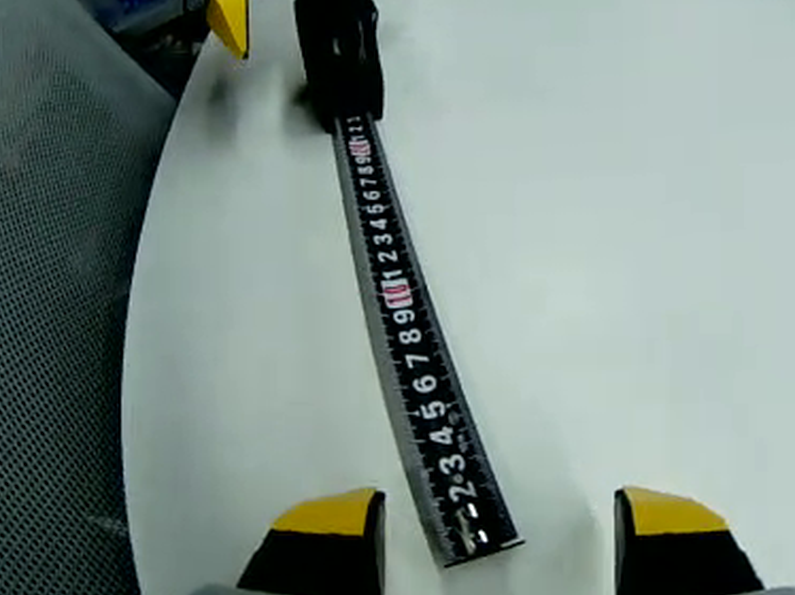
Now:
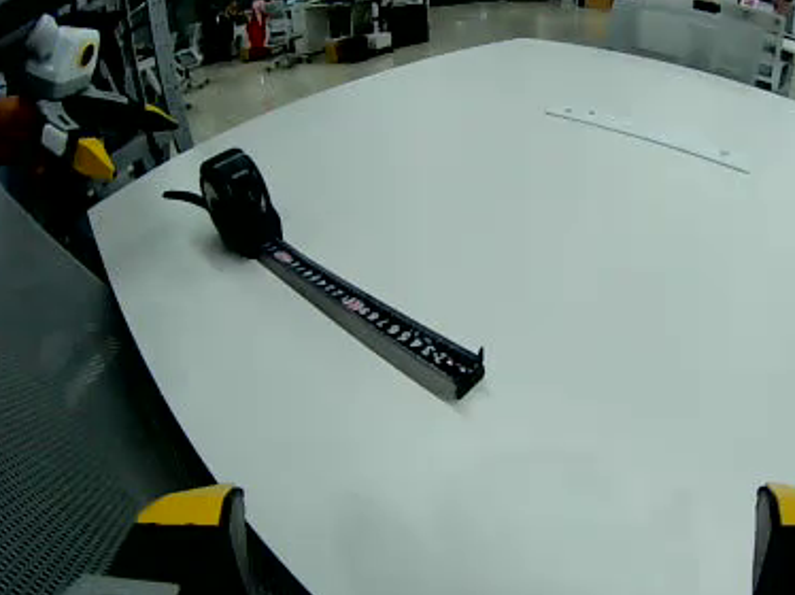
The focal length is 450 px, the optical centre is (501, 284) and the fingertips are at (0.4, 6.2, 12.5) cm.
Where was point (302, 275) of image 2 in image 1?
[360, 181]
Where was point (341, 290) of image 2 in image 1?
[386, 222]
